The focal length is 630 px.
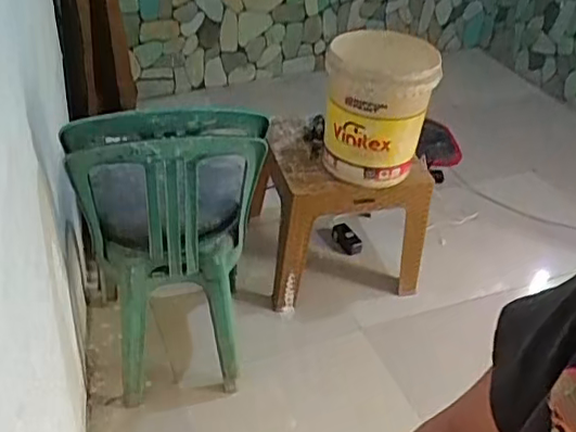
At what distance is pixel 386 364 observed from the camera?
6.478 ft

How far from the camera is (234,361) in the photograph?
177.2 cm

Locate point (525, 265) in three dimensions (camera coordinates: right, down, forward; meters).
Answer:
(1.001, 0.208, 2.663)

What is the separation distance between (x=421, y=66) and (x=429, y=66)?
0.073 ft

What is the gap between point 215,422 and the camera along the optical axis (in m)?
1.727

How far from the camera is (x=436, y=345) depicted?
6.728 feet

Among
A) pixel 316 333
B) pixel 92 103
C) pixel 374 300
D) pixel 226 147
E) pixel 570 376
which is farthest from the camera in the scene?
pixel 374 300

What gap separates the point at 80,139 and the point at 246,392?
93.6 centimetres

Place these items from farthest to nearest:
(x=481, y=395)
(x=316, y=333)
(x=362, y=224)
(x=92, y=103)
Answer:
1. (x=362, y=224)
2. (x=316, y=333)
3. (x=92, y=103)
4. (x=481, y=395)

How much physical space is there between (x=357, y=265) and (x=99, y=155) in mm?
1257

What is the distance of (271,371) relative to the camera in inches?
71.63

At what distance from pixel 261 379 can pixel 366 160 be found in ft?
2.283

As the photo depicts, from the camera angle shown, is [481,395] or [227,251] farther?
[227,251]

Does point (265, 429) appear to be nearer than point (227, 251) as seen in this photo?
No

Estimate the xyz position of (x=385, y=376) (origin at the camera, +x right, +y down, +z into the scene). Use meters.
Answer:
(0.306, 0.501, 1.970)

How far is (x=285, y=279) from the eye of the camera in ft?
6.413

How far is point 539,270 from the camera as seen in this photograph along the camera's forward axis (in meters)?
2.713

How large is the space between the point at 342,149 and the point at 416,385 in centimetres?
79.3

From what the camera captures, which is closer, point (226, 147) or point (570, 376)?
point (570, 376)

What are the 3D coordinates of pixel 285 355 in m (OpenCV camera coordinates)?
(-0.006, 0.410, 1.846)

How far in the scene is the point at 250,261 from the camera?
231.8 cm

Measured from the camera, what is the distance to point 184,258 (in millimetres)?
1520

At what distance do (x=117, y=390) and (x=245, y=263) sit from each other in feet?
2.439
